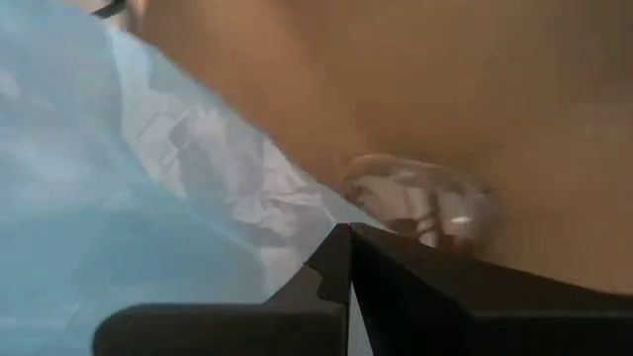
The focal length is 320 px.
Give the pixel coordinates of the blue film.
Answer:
[118, 198]

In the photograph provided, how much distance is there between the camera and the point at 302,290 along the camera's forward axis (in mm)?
59

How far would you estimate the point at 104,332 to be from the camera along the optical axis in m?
0.036

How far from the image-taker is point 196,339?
3.5 cm
